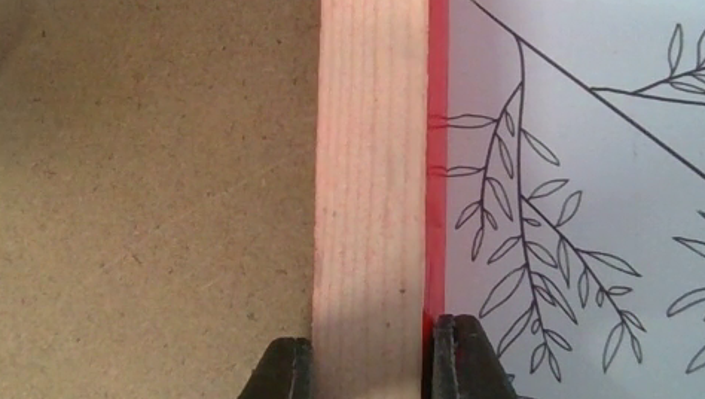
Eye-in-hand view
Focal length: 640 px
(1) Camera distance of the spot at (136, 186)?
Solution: 10.9 cm
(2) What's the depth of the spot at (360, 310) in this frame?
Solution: 8.5 cm
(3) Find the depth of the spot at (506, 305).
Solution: 10.3 cm
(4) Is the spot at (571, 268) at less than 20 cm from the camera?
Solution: yes
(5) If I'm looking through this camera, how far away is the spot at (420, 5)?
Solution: 8.5 cm
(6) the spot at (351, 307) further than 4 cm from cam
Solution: yes
